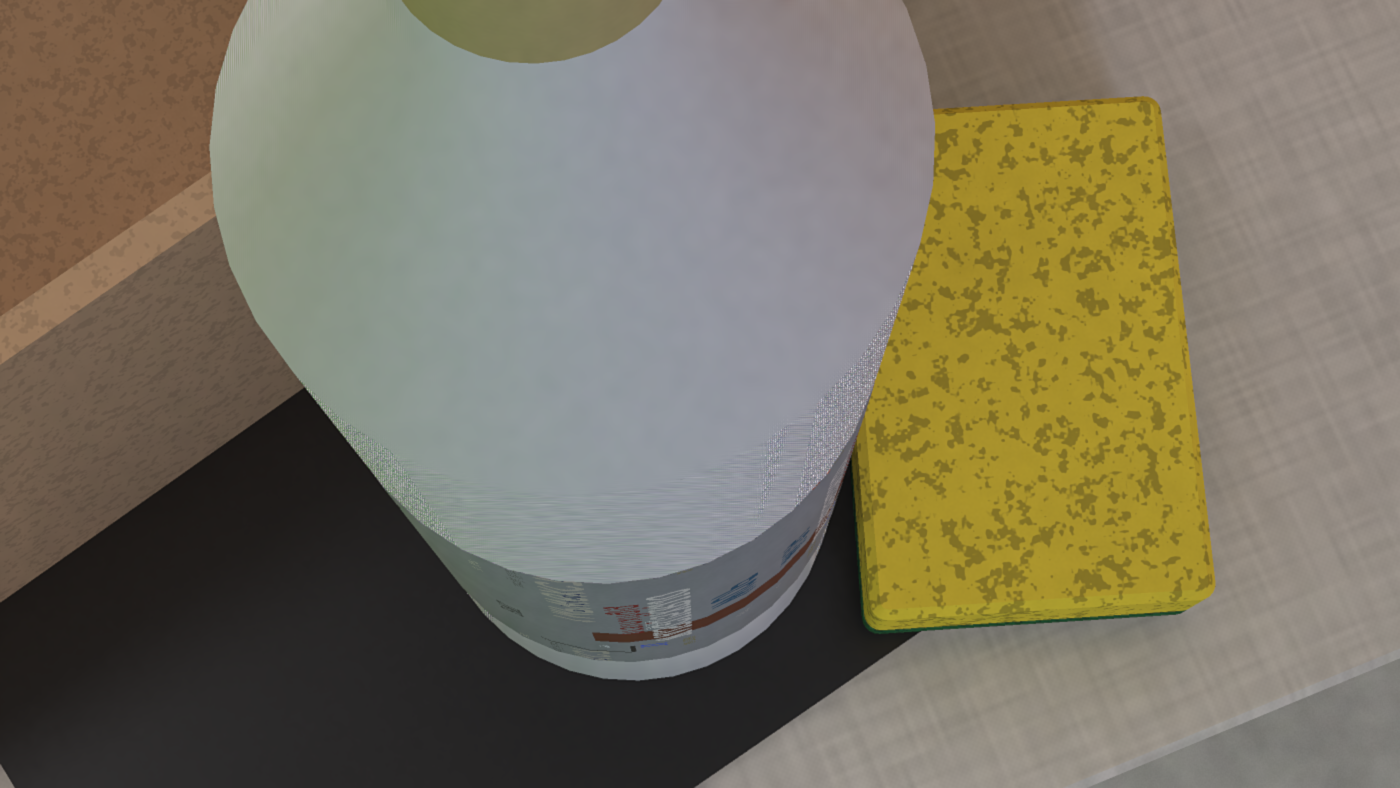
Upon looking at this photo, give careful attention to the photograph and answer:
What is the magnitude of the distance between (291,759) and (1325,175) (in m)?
0.27

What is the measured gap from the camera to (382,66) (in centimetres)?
22.1

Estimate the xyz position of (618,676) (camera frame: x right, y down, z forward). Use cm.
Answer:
(-1.8, 6.1, 48.0)

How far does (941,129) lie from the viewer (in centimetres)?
48.5

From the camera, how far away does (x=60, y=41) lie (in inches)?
20.45

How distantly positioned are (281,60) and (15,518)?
0.23 m

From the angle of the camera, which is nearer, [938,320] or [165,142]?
[938,320]

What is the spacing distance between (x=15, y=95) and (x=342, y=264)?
0.30m

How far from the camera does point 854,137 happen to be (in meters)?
0.25

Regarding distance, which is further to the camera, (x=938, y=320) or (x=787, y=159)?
(x=938, y=320)

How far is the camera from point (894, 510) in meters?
0.47

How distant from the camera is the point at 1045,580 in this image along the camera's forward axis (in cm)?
46.3

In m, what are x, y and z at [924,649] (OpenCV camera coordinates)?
(0.050, 0.056, 0.491)

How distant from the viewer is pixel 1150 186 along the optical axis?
0.48 m

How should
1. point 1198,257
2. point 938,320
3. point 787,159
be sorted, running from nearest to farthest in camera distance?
point 787,159 → point 938,320 → point 1198,257

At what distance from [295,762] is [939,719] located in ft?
0.46

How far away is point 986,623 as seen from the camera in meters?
0.48

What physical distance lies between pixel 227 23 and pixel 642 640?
0.20 m

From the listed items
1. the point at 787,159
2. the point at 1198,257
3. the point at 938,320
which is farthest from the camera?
the point at 1198,257

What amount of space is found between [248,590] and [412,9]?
0.31 metres

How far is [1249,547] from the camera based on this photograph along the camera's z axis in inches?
19.50

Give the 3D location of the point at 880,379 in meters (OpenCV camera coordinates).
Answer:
(0.038, -0.003, 0.473)
